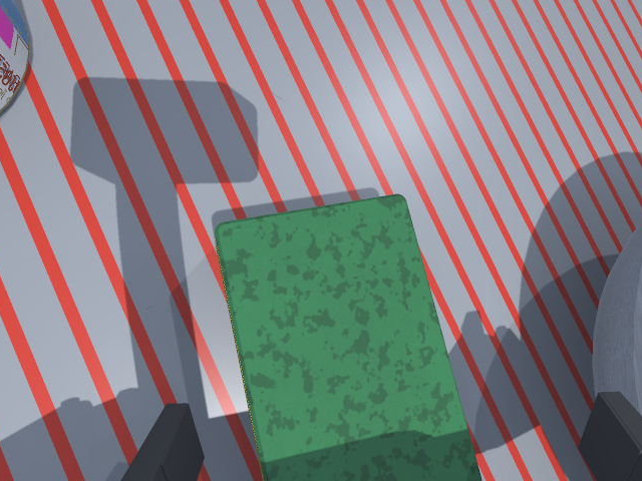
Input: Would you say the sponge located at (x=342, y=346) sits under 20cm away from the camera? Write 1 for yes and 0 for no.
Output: 1
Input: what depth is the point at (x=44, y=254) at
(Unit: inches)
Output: It's roughly 5.0in from the lens.
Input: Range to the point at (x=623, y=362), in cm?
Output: That's 11.5cm.
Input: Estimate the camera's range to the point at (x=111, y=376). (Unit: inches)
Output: The point at (x=111, y=376) sits about 4.9in away.
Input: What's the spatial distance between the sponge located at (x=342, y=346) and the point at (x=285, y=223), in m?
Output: About 0.040m, straight-line.
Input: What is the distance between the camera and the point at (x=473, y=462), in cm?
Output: It's 11.9cm away.
